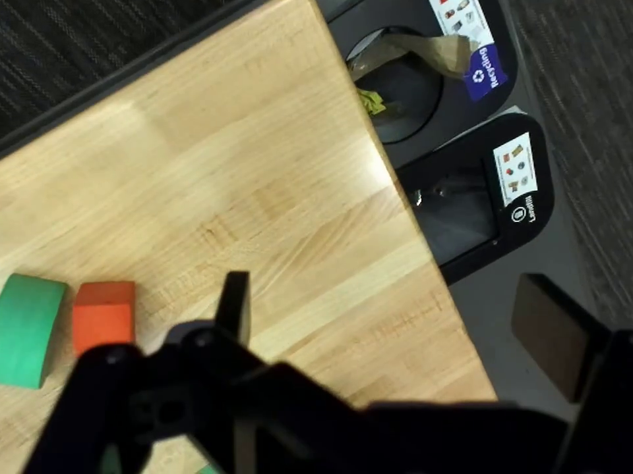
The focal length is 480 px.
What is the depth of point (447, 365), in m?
0.449
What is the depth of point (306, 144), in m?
0.349
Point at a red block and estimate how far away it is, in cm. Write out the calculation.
Pixel: (103, 319)
Opposite edges: (72, 319), (134, 319)
Span in the image = 134 - 72 = 62 px
Actual span ~ 3.8 cm
Depth = focal length * actual span / span in the image = 480 * 3.8 / 62 = 29.4 cm
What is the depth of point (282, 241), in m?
0.370
